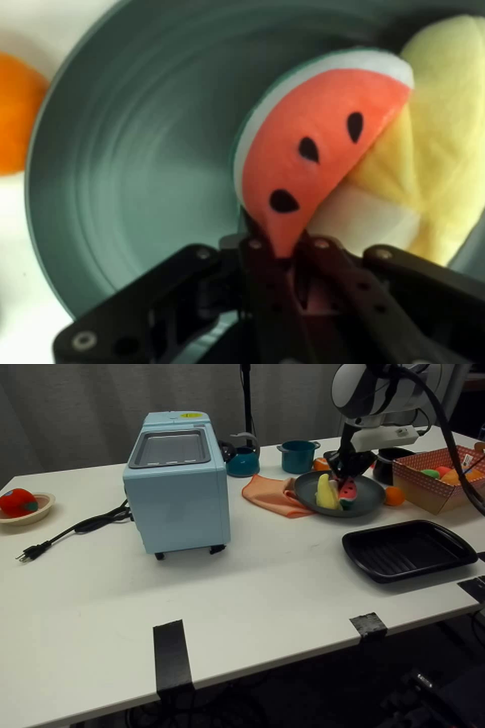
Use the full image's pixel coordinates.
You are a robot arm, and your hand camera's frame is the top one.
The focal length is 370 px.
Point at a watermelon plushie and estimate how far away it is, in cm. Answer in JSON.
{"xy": [315, 134], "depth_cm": 13.7}
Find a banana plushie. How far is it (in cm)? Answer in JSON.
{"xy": [460, 116], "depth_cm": 14.5}
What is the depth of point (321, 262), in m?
0.116
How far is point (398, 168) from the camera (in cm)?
14.7
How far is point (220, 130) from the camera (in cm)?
19.4
